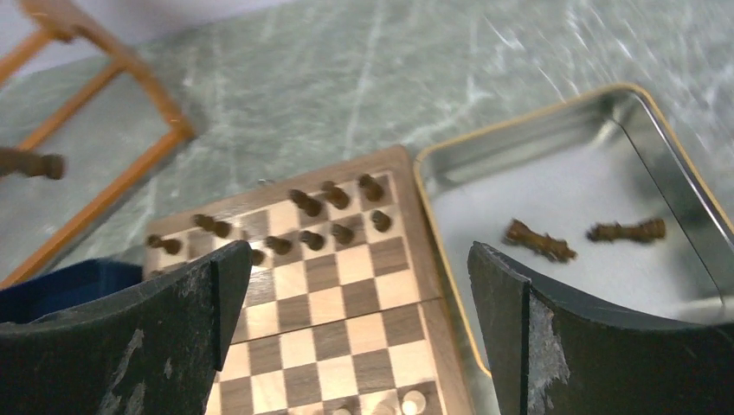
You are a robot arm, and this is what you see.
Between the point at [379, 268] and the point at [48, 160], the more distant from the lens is the point at [379, 268].
